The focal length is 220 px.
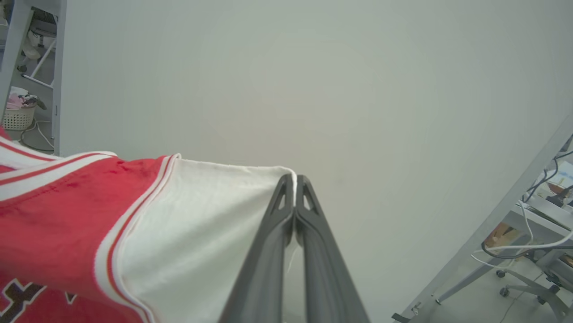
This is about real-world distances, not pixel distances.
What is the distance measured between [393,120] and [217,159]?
41.8cm

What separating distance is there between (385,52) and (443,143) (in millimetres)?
212

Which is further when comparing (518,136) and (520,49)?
(518,136)

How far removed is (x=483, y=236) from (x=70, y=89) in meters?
1.163

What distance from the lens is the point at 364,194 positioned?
0.494 meters

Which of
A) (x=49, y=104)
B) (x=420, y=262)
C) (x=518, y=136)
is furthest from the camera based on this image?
(x=49, y=104)

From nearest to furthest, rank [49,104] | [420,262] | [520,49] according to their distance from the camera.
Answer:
1. [520,49]
2. [420,262]
3. [49,104]

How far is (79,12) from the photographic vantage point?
56.2cm

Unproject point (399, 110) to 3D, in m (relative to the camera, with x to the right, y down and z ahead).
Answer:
(0.227, -0.100, 0.435)

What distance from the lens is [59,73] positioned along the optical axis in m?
0.633

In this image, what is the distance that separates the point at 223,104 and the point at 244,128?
75 millimetres

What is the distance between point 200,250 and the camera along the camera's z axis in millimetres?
145

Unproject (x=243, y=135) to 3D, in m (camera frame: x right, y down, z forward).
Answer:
(-0.100, -0.060, 0.532)

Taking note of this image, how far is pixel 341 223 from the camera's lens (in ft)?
1.727

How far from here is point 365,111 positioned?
451 millimetres

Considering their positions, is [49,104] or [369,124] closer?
[369,124]

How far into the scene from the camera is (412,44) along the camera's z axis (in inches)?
15.72

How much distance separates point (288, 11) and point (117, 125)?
562 mm

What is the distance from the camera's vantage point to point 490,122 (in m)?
0.397

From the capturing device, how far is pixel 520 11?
13.45 inches

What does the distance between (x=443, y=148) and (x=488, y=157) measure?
0.271ft

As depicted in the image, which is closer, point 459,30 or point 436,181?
point 459,30

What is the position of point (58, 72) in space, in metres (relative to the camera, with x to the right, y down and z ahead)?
(-0.684, -0.266, 0.633)
